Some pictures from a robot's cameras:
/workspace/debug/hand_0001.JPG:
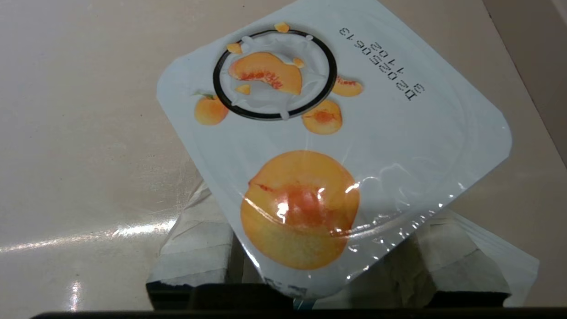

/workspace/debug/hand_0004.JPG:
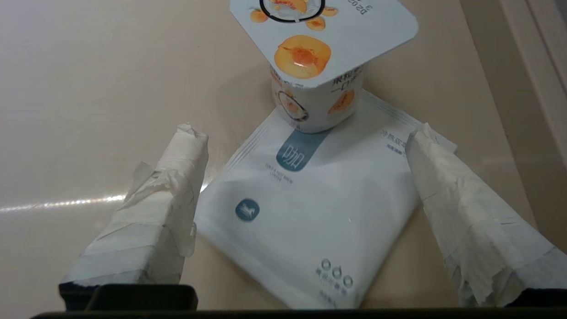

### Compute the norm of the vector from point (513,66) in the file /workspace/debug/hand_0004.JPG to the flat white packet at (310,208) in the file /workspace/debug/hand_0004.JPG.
13.1 cm

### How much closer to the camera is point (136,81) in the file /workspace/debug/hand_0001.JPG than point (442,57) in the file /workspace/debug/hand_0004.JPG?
5.7 cm

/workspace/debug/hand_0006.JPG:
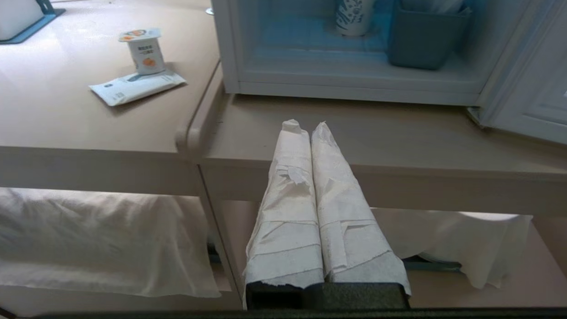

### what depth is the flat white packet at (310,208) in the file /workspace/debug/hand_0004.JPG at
14.5 cm

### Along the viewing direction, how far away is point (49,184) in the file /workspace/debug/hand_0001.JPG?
10.7 cm

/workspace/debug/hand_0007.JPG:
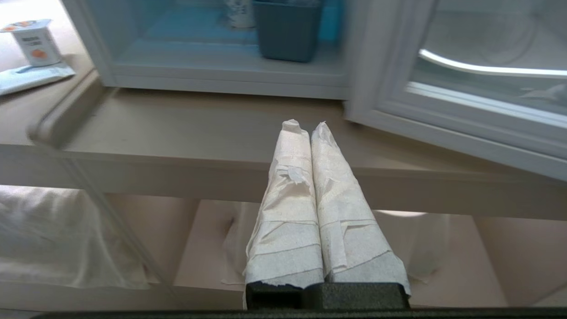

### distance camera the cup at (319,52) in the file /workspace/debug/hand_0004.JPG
10.8 cm

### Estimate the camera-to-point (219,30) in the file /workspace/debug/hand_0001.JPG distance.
13.1 cm

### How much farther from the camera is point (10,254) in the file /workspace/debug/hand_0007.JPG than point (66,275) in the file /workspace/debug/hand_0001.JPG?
67.1 cm

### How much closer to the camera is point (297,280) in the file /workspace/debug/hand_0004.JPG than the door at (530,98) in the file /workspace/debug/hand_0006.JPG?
20.4 cm

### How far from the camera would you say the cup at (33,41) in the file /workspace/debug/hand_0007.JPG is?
47.0 cm

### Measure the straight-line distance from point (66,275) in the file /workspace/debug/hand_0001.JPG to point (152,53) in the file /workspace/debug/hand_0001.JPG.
9.0 cm

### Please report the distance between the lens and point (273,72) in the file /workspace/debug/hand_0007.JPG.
39.2 cm

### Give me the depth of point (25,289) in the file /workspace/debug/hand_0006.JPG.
78.0 cm

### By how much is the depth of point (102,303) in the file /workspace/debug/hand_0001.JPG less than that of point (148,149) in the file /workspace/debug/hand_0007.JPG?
27.1 cm

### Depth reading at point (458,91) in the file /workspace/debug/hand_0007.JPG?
33.1 cm

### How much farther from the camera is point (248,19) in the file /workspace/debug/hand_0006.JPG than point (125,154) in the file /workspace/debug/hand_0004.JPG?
23.5 cm

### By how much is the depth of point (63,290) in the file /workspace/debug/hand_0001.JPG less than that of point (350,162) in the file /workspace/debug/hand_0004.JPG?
5.5 cm

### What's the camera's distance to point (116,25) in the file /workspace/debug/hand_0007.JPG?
40.4 cm

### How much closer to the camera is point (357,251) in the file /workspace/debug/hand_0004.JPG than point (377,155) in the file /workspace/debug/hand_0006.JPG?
23.4 cm

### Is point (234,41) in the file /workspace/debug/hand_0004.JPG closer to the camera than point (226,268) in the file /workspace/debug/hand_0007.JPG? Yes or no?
yes

